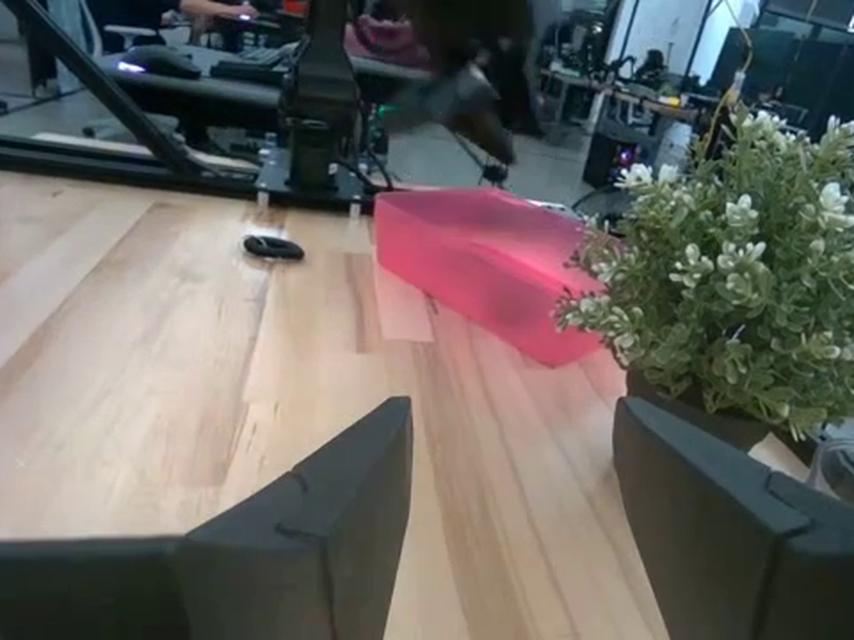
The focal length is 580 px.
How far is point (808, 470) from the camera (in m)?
0.41
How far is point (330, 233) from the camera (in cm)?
63.7
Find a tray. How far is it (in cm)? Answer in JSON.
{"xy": [488, 267], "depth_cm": 48.5}
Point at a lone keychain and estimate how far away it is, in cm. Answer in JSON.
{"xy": [273, 248], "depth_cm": 55.3}
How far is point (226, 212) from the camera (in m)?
0.64
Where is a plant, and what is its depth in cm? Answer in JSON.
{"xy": [773, 267], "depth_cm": 24.1}
